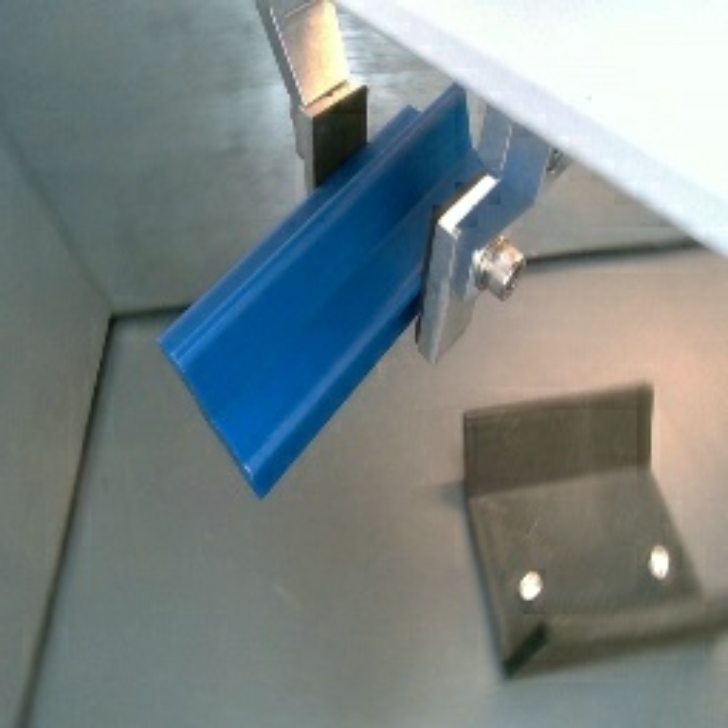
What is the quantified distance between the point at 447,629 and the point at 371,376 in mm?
137

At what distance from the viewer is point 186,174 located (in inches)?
13.43

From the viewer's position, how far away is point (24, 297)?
11.72 inches

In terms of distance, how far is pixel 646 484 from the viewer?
275 mm

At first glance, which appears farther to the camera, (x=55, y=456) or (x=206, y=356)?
(x=55, y=456)

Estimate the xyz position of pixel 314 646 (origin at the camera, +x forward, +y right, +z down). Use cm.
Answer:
(24.4, -2.3, 11.6)

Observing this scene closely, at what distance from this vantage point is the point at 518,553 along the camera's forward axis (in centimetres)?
25.8

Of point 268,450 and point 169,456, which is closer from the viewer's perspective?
point 268,450

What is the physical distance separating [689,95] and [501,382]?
0.898 feet

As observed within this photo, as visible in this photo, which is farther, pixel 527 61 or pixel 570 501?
pixel 570 501

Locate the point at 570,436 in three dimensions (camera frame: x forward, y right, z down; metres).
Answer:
(0.273, 0.132, 0.032)

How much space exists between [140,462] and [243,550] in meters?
0.089

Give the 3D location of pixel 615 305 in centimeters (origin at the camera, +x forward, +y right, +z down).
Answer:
(35.3, 20.8, -3.7)

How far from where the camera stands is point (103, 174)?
0.337 meters

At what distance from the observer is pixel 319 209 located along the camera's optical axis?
0.134m

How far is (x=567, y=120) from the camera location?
66 millimetres

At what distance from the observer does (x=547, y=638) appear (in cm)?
18.1

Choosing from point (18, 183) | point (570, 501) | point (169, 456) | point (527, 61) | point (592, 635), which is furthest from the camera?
point (18, 183)

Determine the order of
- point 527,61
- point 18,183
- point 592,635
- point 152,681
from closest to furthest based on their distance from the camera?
point 527,61, point 592,635, point 152,681, point 18,183

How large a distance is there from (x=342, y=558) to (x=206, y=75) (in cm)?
28.1

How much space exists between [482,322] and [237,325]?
0.876 feet

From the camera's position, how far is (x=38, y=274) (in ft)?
1.021

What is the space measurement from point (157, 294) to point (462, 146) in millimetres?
274
